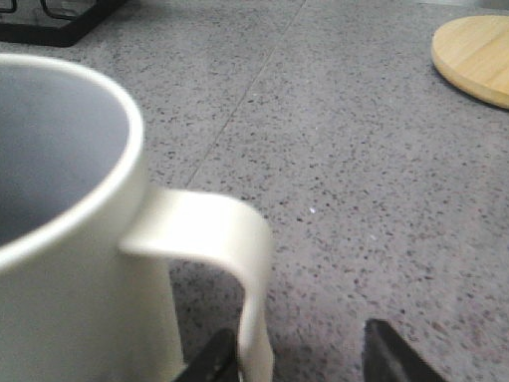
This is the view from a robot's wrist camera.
Lining up with the HOME mug — what's the left/right and up/down move for the gripper in millimetres? Digits only. Positive means left and up.
Answer: 37, 25
